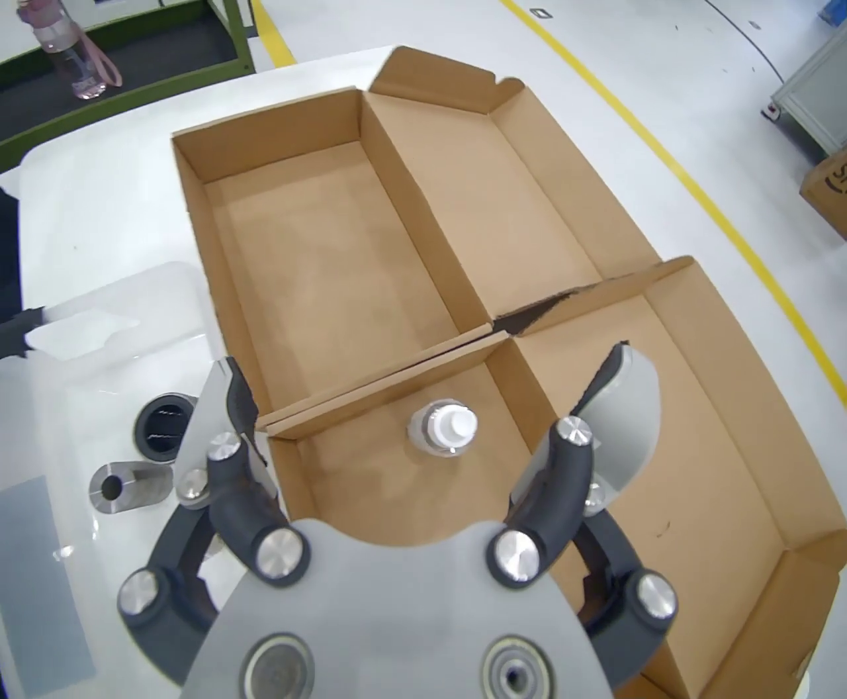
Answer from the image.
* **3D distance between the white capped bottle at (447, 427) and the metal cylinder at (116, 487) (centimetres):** 26.4
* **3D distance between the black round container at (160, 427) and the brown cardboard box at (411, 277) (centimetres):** 26.3
